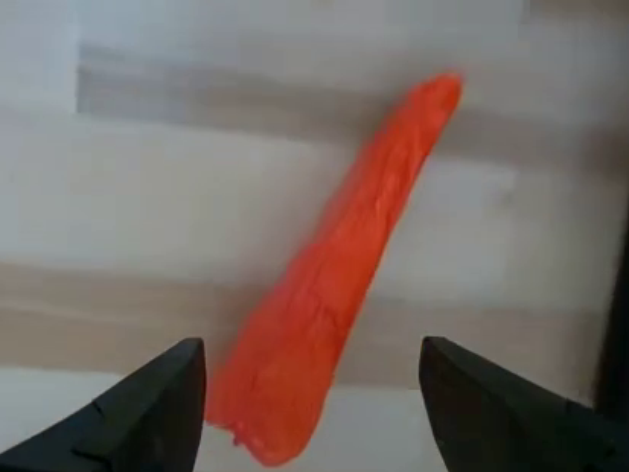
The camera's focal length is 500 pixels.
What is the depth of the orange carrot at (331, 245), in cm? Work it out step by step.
Real size ≈ 12.7 cm
Endpoints: (245, 444), (386, 120)
Size in the image = sqrt((386 - 245)^2 + (444 - 120)^2) = 353 px
Depth = focal length * real size / size in the image = 500 * 12.7 / 353 = 18.0 cm
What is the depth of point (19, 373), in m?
0.180
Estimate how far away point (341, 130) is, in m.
0.183
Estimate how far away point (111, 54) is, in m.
0.168
